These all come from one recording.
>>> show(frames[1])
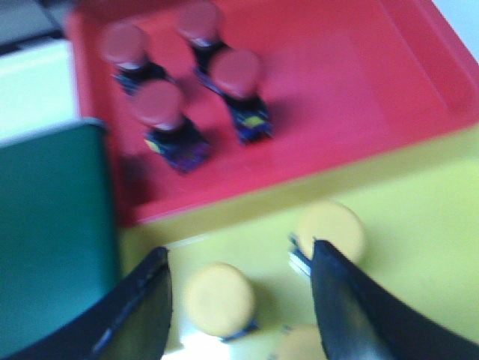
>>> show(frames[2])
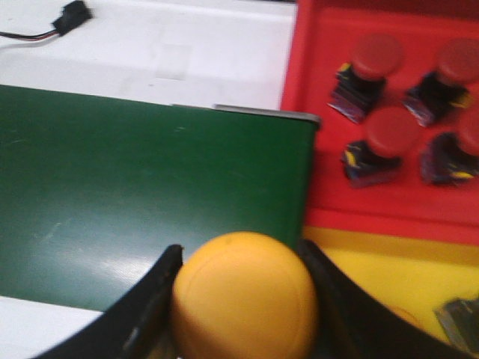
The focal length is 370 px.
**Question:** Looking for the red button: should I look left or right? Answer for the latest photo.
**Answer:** Right

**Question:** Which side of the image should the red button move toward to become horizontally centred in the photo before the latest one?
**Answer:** Right

